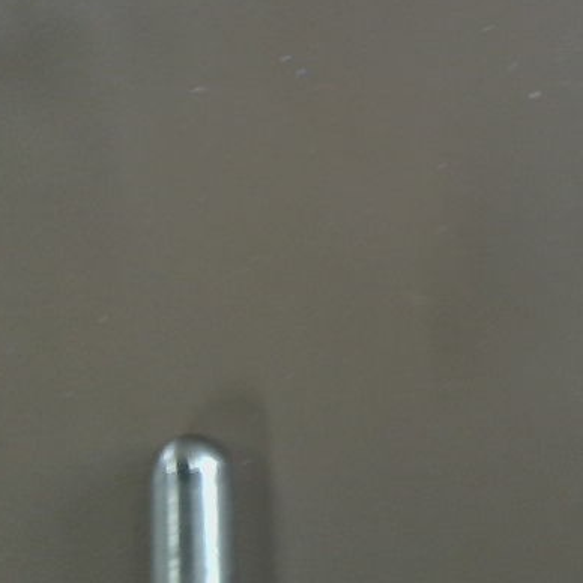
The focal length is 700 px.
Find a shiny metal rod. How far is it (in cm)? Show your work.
Position in the image: (191, 471)
Endpoints: (152, 509), (229, 509)
Span in the image = 229 − 152 = 77 px
Real span ≈ 2.2 cm
Distance = focal length × real span / span in the image = 700 × 2.2 / 77 = 20.0 cm
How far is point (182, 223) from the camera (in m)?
0.23
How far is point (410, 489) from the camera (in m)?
0.21
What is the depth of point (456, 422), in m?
0.22
